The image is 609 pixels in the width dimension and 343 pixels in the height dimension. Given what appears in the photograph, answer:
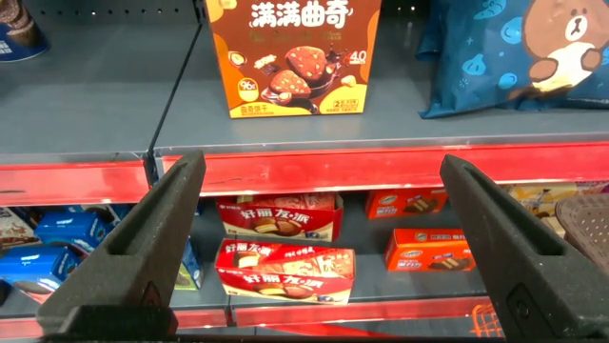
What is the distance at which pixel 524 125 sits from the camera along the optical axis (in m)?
0.303

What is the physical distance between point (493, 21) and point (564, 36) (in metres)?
0.059

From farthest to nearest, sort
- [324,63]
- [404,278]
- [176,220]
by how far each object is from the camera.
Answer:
[404,278]
[324,63]
[176,220]

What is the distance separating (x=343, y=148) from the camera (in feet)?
0.971

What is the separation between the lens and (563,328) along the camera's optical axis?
6.4 cm

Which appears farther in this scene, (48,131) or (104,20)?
(104,20)

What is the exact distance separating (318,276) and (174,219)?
18.90 inches

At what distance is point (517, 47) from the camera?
10.50 inches

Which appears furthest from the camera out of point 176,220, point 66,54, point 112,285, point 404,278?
point 404,278

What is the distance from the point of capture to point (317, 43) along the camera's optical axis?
258 mm

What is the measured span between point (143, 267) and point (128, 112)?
30.8 cm

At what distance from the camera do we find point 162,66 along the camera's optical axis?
0.384 meters

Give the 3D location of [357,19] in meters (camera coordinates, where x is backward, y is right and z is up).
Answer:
(-0.243, 0.042, 0.118)

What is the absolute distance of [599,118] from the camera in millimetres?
305

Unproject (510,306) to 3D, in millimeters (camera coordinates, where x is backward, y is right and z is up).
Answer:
(-82, 55, -36)

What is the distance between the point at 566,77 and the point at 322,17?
22.8cm

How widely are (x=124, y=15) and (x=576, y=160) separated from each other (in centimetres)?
61.9

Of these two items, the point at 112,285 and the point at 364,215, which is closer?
the point at 112,285

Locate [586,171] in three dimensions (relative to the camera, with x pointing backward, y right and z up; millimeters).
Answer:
(-309, 284, -1)

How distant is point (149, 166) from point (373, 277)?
0.502 metres

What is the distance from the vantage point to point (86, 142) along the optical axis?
0.987 feet

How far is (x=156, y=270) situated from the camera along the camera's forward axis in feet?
0.256

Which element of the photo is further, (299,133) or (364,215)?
(364,215)
